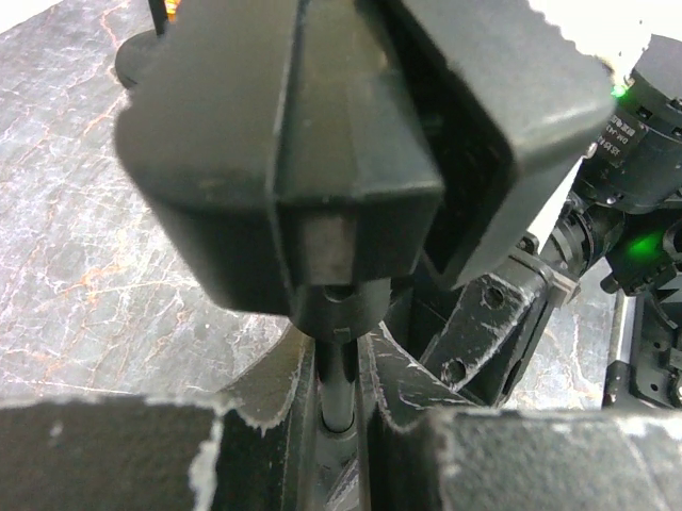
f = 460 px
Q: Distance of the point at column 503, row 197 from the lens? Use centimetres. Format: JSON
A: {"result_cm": 5.7}
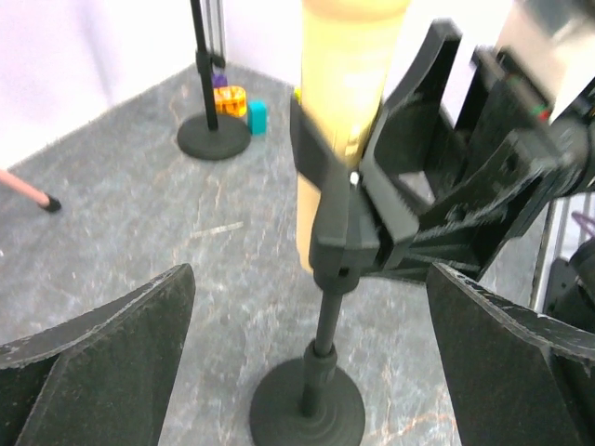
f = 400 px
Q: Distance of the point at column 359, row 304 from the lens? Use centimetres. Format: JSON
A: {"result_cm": 47.0}
